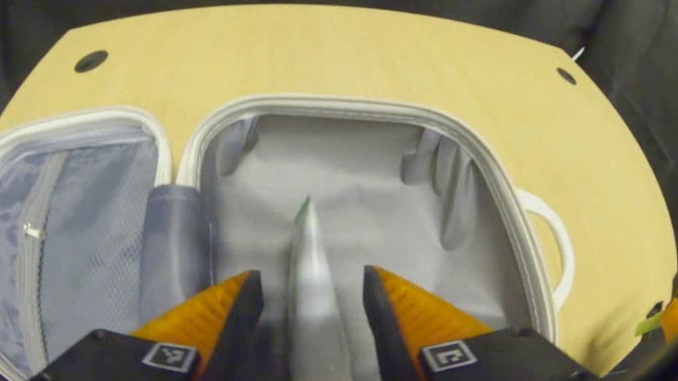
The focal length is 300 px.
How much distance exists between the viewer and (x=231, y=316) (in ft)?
0.314

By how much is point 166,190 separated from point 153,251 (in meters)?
0.040

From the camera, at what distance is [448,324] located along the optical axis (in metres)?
0.090

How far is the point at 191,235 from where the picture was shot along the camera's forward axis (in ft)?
0.451

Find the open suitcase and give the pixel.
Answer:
(368, 114)

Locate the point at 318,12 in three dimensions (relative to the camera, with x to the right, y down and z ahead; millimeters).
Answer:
(-29, -337, 405)

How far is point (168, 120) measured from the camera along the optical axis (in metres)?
0.252

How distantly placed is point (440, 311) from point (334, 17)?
0.480m

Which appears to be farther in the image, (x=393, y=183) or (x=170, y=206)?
(x=393, y=183)

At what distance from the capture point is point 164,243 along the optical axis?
0.415 ft

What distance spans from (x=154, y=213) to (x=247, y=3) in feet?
2.162

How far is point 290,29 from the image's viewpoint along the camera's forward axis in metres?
0.364

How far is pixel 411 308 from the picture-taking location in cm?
10.5

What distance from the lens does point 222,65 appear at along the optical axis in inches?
12.02

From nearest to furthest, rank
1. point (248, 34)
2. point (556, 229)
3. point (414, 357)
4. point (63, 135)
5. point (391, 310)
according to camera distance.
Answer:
point (414, 357), point (391, 310), point (63, 135), point (556, 229), point (248, 34)

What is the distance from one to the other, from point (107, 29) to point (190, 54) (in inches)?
9.66

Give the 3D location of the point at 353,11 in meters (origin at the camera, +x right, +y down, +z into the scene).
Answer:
(0.033, -0.354, 0.424)

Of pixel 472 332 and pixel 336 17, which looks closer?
pixel 472 332

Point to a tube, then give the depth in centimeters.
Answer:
(313, 311), 13.1 centimeters
